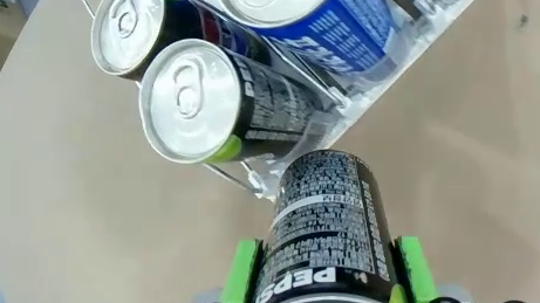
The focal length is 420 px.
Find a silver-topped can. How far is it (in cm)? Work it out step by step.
Position in the image: (213, 105)
Opposite edges: (202, 162), (246, 58)
Size in pixels = sqrt((246 - 202)^2 + (162 - 58)^2) = 113 px
Actual size: about 4.7 cm
Distance from the camera = focal length * actual size / size in pixels = 420 * 4.7 / 113 = 17.5 cm
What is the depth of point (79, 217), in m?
0.356
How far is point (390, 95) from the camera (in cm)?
27.1
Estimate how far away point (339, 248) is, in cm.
11.7
